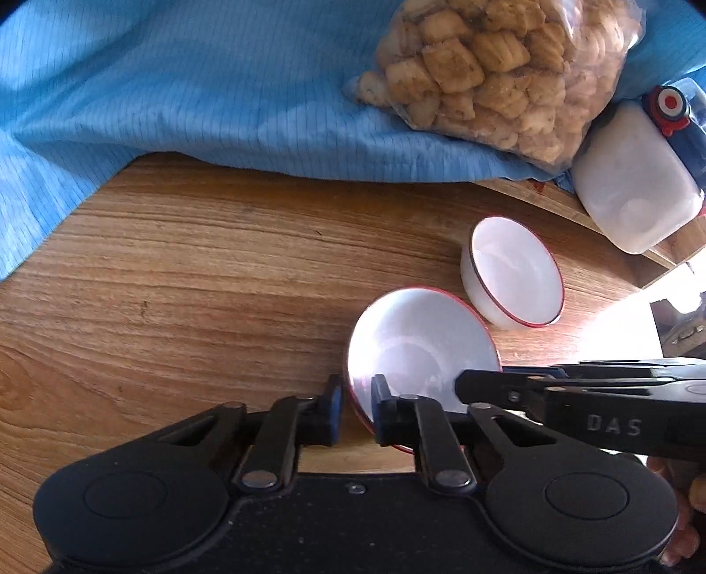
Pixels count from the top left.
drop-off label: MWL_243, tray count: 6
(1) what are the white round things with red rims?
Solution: They are two white bowls with red rims.
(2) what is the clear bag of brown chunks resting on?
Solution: the blue cloth
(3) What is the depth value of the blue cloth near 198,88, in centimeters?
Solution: 15.3
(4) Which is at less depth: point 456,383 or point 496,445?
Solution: point 496,445
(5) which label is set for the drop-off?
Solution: The drop-off label is MWL_243.
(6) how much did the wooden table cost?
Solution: I can't tell the table's price from a photo.
